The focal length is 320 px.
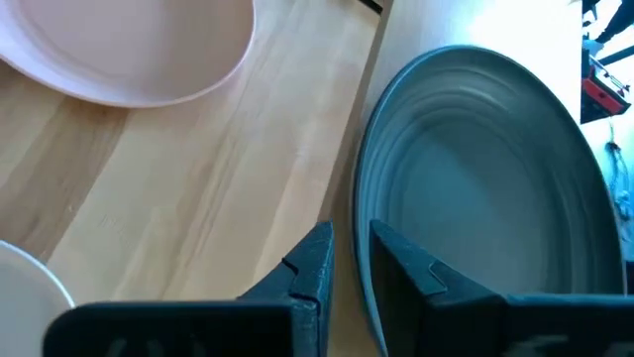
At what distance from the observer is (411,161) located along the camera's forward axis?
6.78 inches

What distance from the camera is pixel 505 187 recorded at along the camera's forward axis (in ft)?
0.656

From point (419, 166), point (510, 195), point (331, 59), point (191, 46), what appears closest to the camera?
point (419, 166)

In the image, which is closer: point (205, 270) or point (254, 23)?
point (205, 270)

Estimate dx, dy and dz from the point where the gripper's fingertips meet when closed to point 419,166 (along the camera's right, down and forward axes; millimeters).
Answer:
(42, -26, 66)

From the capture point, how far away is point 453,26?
0.212m

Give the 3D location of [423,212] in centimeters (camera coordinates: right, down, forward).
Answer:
(5.4, 1.8, 17.1)

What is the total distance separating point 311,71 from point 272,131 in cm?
8.2

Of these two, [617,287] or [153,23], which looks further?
[153,23]

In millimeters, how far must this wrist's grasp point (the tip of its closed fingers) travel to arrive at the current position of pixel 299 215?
191

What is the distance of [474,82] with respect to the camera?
7.41 inches

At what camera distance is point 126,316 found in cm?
3.5

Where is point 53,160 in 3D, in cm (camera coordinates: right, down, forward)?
(-18.7, -1.3, 22.0)

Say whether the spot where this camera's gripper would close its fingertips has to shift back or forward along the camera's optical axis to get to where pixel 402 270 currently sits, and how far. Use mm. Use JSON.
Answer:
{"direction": "back", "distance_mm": 37}

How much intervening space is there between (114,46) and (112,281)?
0.180 meters

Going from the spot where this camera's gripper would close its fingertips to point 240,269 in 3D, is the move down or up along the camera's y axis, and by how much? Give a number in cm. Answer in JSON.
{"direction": "down", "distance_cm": 5.5}

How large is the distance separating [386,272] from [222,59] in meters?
0.264

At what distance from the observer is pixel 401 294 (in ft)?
0.240

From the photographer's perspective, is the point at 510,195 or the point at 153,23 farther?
the point at 153,23

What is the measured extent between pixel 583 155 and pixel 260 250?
244mm

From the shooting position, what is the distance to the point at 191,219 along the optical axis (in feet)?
0.832

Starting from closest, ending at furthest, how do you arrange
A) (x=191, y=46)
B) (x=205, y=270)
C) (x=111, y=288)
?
1. (x=111, y=288)
2. (x=205, y=270)
3. (x=191, y=46)

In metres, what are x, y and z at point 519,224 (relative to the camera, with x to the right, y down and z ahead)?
(0.123, 0.028, 0.200)

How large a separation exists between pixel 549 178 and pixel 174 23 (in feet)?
1.034

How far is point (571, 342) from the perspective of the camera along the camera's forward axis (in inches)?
1.43

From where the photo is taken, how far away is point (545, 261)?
201 mm

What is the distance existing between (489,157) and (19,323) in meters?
0.309
